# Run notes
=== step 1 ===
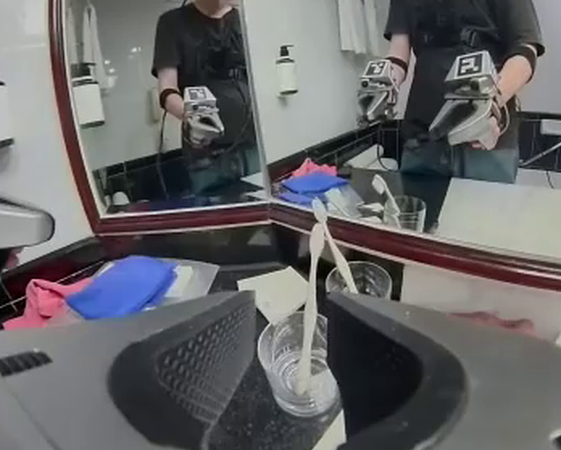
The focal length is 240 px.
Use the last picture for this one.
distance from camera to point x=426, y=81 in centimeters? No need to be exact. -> 62
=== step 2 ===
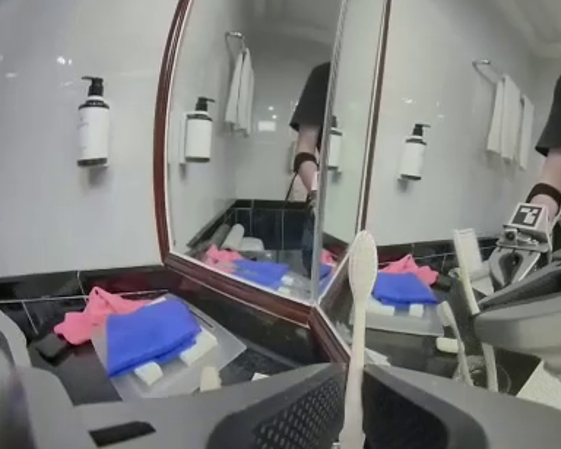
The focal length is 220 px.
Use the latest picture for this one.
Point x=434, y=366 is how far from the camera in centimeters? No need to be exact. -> 27
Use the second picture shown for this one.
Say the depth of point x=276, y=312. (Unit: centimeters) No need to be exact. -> 33
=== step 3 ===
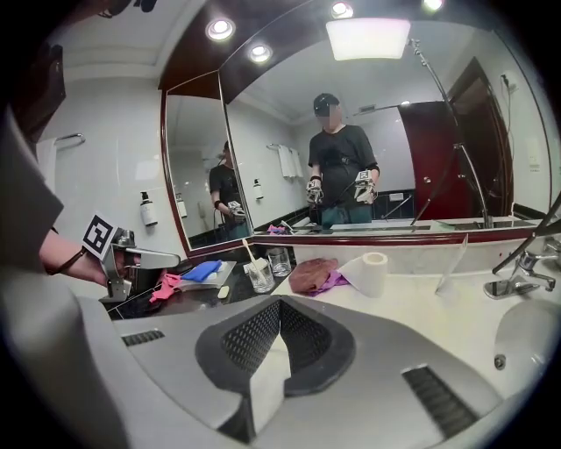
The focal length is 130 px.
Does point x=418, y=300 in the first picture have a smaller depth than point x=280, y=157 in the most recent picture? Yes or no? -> yes
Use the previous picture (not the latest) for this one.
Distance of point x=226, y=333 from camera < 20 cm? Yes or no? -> no
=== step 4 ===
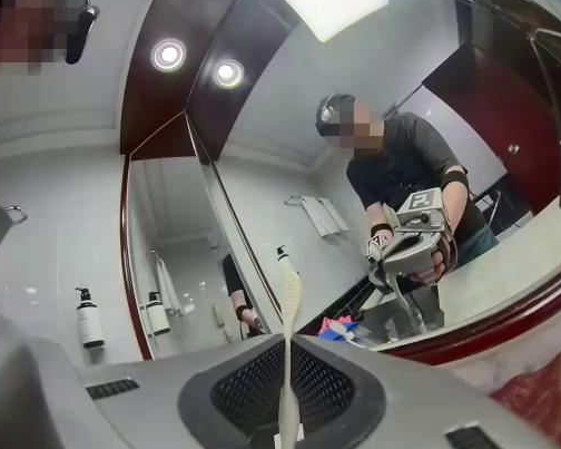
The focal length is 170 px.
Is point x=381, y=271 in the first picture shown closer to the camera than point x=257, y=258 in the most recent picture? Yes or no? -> yes
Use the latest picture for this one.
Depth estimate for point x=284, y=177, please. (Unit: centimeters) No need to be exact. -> 148
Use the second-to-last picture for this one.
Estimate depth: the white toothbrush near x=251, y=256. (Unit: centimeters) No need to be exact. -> 46
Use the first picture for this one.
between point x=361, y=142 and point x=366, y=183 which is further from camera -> point x=361, y=142
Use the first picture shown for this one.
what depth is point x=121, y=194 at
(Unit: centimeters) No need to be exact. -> 130
